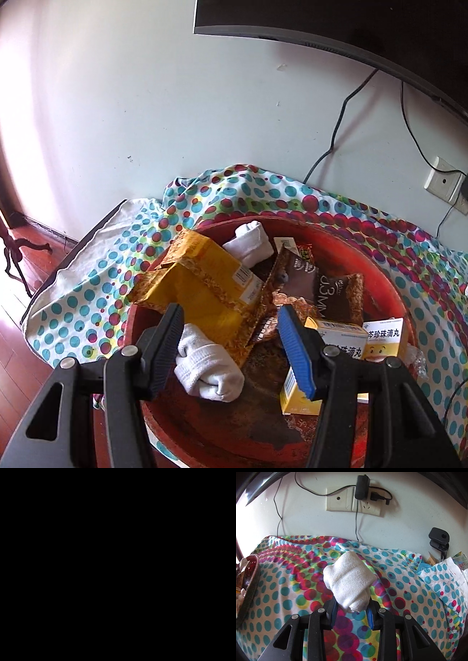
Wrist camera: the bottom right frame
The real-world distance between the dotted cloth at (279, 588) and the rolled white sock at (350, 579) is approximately 7.4 in.
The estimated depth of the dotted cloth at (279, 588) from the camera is 6.2 in.
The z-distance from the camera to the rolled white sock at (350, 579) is 3.5 in.
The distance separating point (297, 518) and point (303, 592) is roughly 11.5 in.
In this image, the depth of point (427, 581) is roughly 7.4 in.
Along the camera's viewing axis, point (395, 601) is 6.4 in out.
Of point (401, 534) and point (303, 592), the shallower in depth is point (303, 592).
